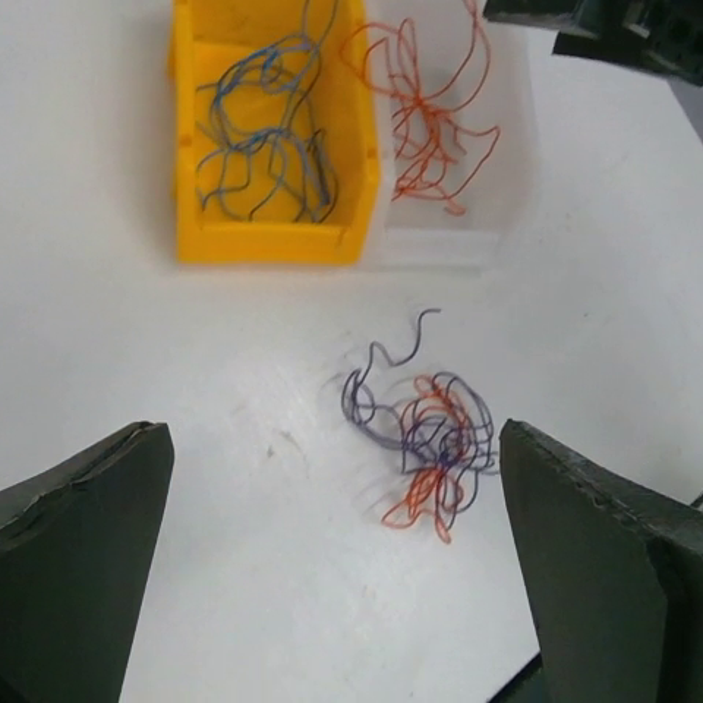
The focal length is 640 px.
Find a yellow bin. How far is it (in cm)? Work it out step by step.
Location: (315, 245)
Edges: (176, 132), (375, 132)
Size in the image = 375 − 176 = 199 px
True size ≈ 11.9 cm
Depth = focal length × true size ÷ size in the image = 640 × 11.9 ÷ 199 = 38.3 cm
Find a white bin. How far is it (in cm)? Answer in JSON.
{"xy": [419, 235], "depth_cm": 43.1}
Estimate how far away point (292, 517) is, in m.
0.423
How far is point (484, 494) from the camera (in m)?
0.469
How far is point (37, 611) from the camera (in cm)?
8.6
